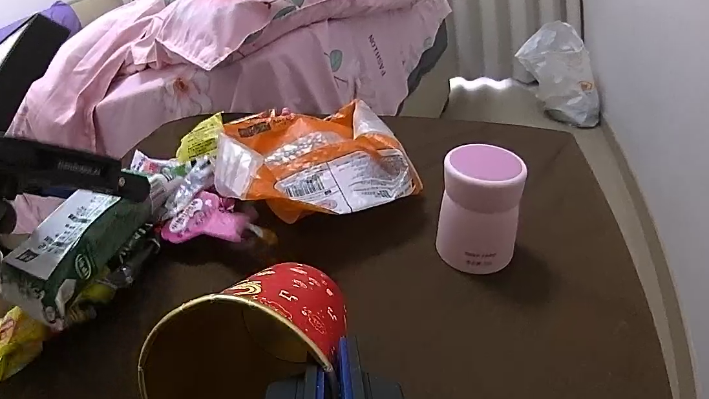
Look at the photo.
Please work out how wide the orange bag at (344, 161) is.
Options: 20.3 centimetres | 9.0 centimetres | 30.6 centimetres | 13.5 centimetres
13.5 centimetres
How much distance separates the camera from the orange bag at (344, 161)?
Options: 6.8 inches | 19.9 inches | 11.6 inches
11.6 inches
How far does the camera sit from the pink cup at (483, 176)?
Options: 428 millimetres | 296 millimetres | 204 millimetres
204 millimetres
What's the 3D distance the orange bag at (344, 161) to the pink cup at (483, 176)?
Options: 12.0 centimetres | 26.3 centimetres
12.0 centimetres
